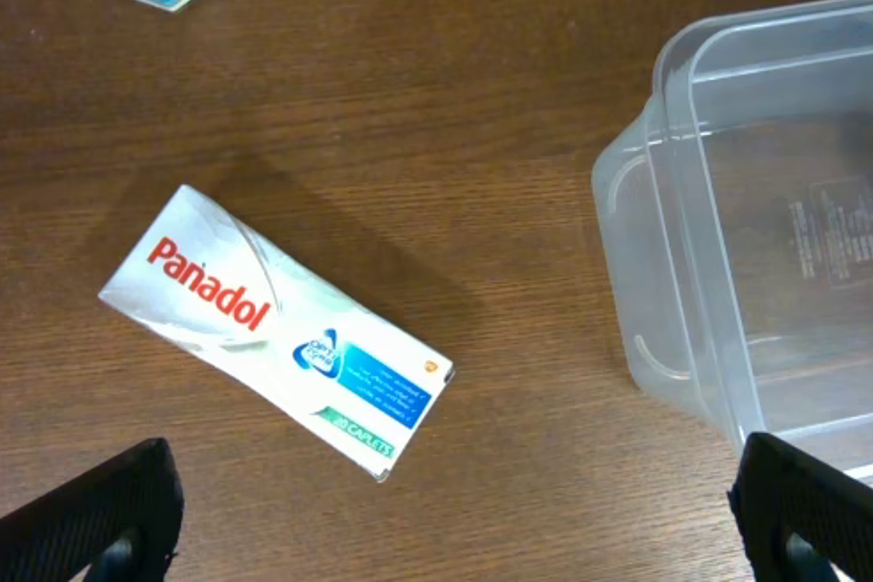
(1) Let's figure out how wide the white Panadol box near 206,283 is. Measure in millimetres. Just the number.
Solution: 45
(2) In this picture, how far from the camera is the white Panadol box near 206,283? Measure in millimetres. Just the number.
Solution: 204
